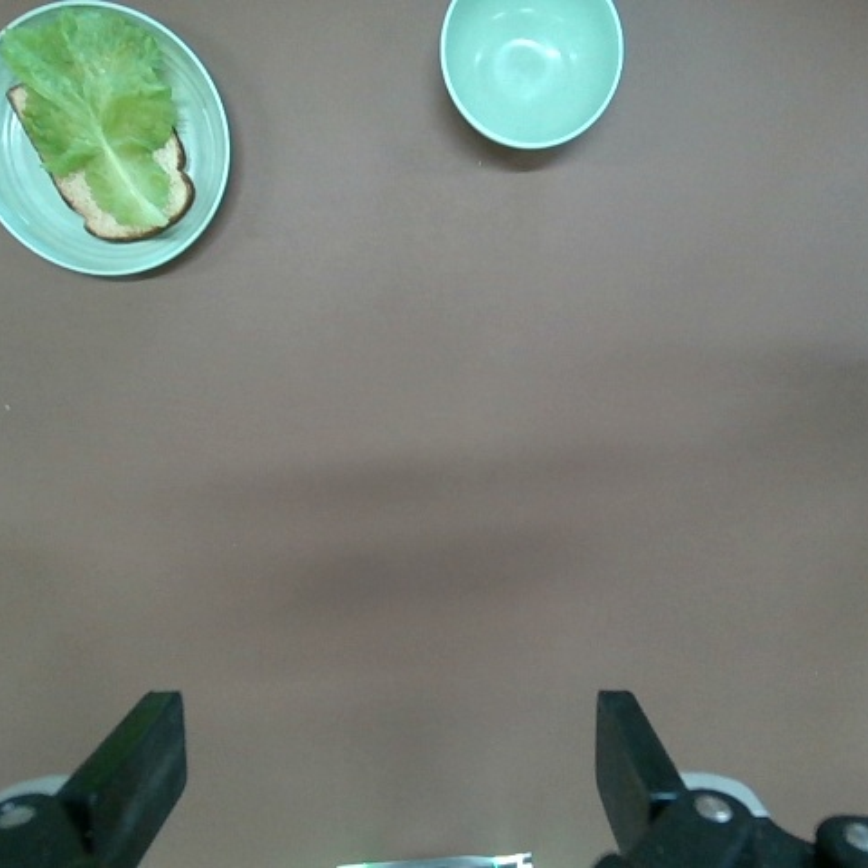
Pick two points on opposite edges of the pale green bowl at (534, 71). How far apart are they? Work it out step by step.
Physical size ≈ 13.3 cm
Edge pixels: (442, 75), (621, 75)
Size in the image = 621 - 442 = 179 px
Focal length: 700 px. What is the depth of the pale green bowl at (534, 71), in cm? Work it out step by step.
Depth = focal length × physical size / size in the image = 700 × 13.3 / 179 = 52.0 cm
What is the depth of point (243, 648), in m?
0.645
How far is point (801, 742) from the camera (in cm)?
68.8
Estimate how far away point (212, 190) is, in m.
0.553
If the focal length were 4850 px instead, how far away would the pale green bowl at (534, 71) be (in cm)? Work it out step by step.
Depth = focal length × physical size / size in the image = 4850 × 13.3 / 179 = 360.4 cm
